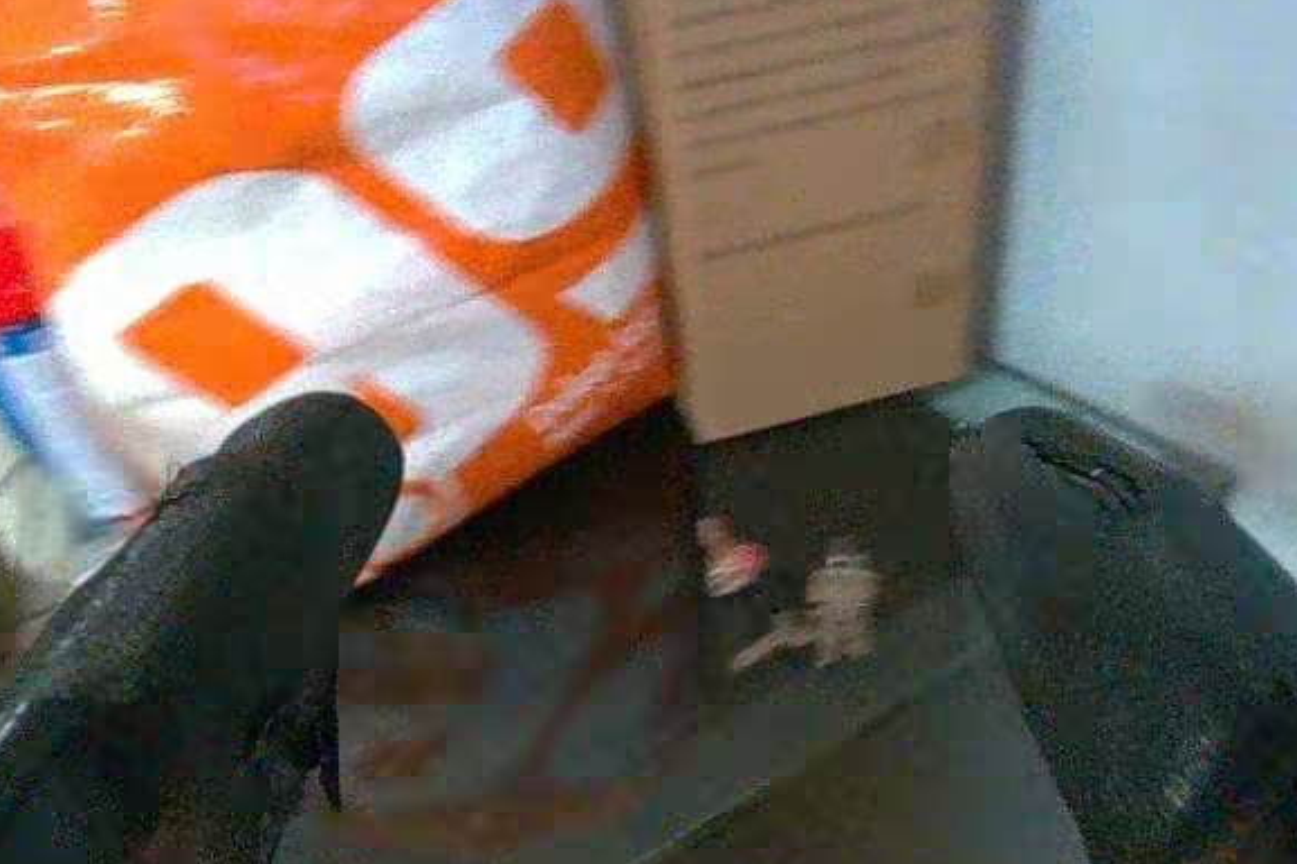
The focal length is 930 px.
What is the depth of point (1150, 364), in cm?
48.5
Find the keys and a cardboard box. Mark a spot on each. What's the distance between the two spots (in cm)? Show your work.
Keys: pixel (804, 616), depth ≈ 41.2 cm
Cardboard box: pixel (817, 115), depth ≈ 43.7 cm
Difference in the image plane ≈ 22.9 cm
Depth difference = 43.7 − 41.2 = 2.5 cm
Straight-line distance = √(difference in the image plane² + depth difference²) = √(22.9² + 2.5²) = 23.0 cm
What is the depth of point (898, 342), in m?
0.516
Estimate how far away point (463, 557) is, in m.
0.481
